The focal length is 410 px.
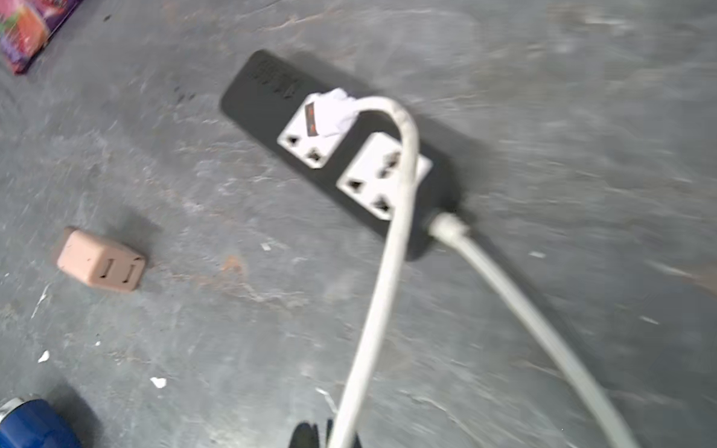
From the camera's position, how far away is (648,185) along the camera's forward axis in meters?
0.193

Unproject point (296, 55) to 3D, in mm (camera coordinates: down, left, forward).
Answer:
(-114, 46, 286)

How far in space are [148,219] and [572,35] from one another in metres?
0.294

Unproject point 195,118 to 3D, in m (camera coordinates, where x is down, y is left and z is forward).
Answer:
(-0.077, 0.128, 0.303)

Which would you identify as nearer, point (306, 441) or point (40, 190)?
point (306, 441)

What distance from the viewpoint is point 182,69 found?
325 mm

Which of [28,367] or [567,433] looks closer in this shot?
[567,433]

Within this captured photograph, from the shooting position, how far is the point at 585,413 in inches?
6.99

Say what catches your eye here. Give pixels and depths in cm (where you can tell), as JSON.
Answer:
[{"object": "white USB cable", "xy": [384, 276]}, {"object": "black power strip", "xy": [256, 89], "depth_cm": 24.8}]

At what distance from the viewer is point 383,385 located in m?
0.205

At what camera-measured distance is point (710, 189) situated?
0.185 metres

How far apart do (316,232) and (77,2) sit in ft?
1.337

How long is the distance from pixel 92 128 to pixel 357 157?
28.1 centimetres

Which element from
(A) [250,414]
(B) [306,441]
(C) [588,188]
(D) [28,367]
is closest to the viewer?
(B) [306,441]

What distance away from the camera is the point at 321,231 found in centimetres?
24.0

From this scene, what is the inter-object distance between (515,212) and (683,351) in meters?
0.080

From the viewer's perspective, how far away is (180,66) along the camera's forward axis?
32.6 centimetres

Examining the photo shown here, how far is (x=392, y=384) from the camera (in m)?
0.204
